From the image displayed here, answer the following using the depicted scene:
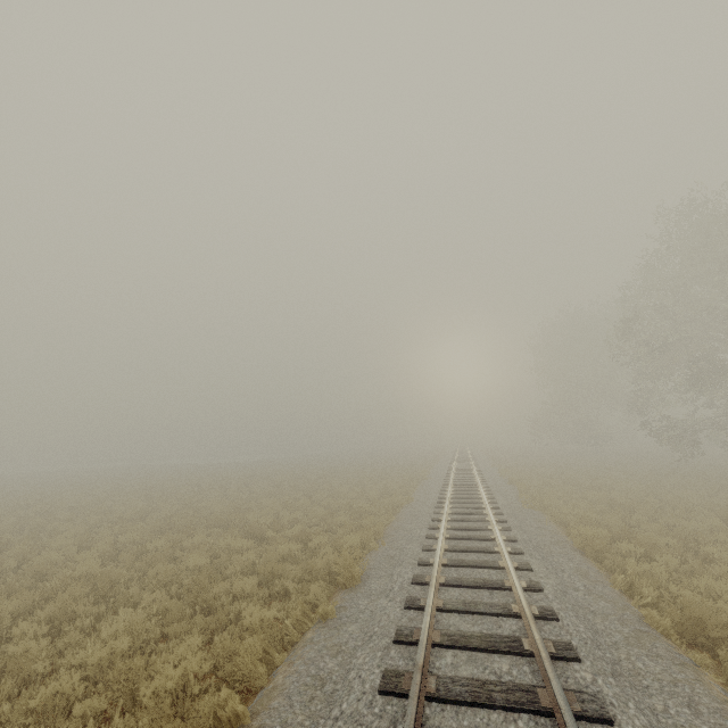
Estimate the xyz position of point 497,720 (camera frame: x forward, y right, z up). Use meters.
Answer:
(3.89, 1.43, -3.81)

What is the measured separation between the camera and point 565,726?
11.6ft

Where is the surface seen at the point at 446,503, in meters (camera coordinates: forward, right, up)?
(14.42, 3.27, -5.52)

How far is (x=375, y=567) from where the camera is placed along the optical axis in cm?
894

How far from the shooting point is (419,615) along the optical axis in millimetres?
6168

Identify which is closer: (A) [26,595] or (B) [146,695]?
(B) [146,695]

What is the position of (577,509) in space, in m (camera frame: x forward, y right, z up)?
(14.80, 8.67, -5.90)

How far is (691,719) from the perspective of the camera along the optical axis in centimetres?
400

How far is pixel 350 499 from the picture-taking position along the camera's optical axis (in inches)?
706

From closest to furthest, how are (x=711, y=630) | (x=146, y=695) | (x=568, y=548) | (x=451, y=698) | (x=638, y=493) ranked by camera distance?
(x=451, y=698), (x=146, y=695), (x=711, y=630), (x=568, y=548), (x=638, y=493)

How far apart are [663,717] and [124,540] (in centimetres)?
1445

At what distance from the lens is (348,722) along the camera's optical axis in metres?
3.96

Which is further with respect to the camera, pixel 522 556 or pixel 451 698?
pixel 522 556

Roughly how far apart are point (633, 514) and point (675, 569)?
4.94 metres

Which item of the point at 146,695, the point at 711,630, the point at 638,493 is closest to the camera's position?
the point at 146,695

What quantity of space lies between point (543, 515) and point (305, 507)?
10.3m

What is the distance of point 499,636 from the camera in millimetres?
5367

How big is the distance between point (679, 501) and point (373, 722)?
17.2m

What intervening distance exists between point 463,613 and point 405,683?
2126mm

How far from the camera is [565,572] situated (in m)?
8.12

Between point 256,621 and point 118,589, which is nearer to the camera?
point 256,621
